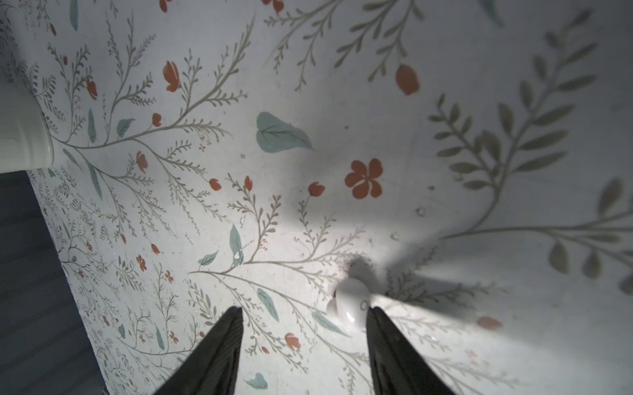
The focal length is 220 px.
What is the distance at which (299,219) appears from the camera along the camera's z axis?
4.51 inches

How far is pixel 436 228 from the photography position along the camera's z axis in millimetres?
85

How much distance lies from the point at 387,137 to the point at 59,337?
0.659 m

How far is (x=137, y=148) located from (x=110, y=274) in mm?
194

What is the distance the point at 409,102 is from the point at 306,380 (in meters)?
0.163

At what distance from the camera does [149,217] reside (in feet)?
0.622

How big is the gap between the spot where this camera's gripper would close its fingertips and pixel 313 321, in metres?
0.038

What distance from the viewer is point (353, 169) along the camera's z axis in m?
0.094

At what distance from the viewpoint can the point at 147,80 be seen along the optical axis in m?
0.144

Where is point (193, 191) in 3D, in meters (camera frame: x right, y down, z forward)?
(-0.077, -0.002, 0.151)

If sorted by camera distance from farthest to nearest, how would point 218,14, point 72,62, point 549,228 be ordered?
1. point 72,62
2. point 218,14
3. point 549,228

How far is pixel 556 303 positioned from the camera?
0.073 m

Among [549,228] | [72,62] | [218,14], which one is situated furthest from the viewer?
[72,62]

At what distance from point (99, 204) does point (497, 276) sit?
1.069 feet

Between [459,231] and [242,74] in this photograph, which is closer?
[459,231]

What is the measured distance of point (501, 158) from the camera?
7.0 cm

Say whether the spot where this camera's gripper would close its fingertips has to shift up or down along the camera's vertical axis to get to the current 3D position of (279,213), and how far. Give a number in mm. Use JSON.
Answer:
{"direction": "up", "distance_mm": 41}

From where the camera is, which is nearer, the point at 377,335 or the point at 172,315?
the point at 377,335

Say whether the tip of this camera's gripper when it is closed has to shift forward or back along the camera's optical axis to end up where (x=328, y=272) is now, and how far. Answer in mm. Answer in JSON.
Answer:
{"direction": "forward", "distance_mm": 19}

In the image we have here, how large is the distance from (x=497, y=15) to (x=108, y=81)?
0.756ft

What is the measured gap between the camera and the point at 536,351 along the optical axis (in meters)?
0.079

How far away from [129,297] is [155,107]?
230 mm

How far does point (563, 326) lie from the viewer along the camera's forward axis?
0.242ft

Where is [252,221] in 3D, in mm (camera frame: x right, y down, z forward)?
(-32, 15, 131)

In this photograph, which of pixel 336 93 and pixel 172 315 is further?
pixel 172 315

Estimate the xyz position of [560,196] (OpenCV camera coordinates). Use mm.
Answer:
(76, 1, 66)

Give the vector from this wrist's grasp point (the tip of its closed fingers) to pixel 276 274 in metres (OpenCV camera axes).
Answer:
(-0.019, -0.006, 0.038)
